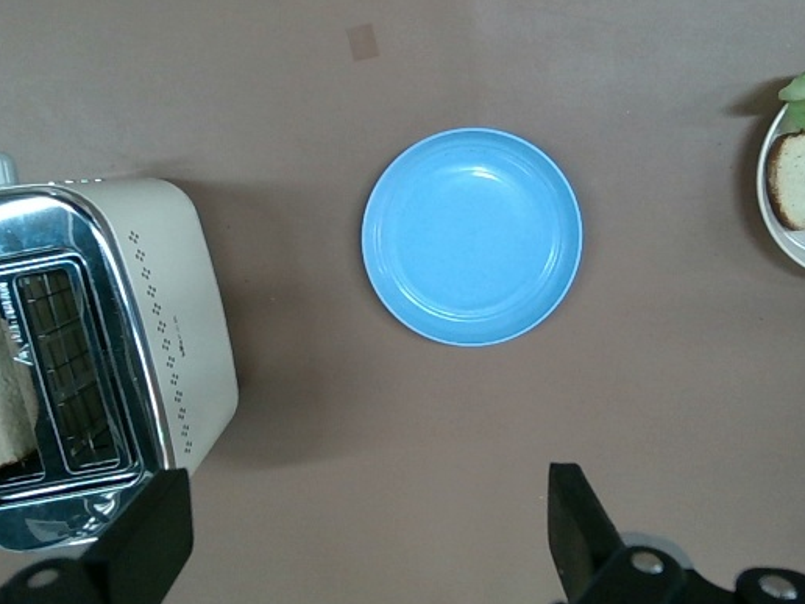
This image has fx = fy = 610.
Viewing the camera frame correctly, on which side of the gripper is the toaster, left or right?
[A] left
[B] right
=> [A]
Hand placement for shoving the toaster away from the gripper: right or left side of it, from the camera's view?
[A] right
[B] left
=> [A]
